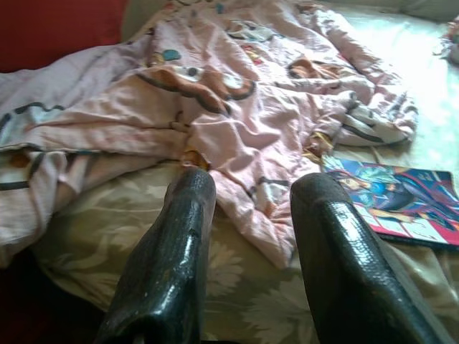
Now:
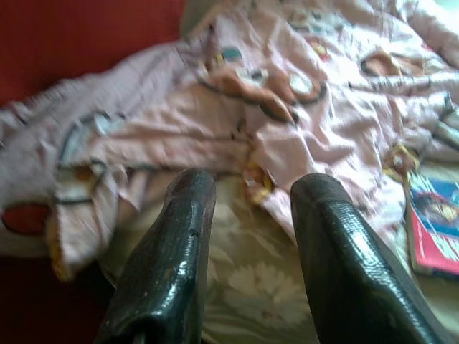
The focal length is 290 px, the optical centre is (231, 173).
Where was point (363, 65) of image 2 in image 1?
[289, 69]
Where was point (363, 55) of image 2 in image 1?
[290, 61]
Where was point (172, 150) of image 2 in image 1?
[113, 138]
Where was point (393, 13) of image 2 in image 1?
[315, 29]
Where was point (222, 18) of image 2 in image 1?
[163, 24]
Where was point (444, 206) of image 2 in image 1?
[350, 180]
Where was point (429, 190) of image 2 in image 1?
[339, 168]
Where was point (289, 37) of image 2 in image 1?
[225, 43]
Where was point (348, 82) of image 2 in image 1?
[276, 82]
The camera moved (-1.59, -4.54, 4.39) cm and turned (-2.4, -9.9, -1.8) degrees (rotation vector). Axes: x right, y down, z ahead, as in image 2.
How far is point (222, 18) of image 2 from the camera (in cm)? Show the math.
Match in image 1: (163, 24)
Lens distortion: small
Without the rotation = (163, 24) rotated by (2.4, 9.9, 1.8) degrees = (218, 11)
Shift in y = 11 − 18 = -7 px, too small to triangulate
Estimated depth ≈ 85.0 cm
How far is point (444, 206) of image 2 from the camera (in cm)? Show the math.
Match in image 1: (350, 180)
Lens distortion: small
Without the rotation = (350, 180) rotated by (2.4, 9.9, 1.8) degrees = (414, 173)
Shift in y = 173 − 206 = -33 px
Pixels from centre = 173 − 173 = 0 px
Depth = (focal length × move down − pixels from centre × move ahead) ÷ shift = (290 × (-4.54) − 0 × 4.39) ÷ (-33) = (-1316.6 − 0) ÷ (-33) = -1316.6 ÷ (-33) = 39.9 cm
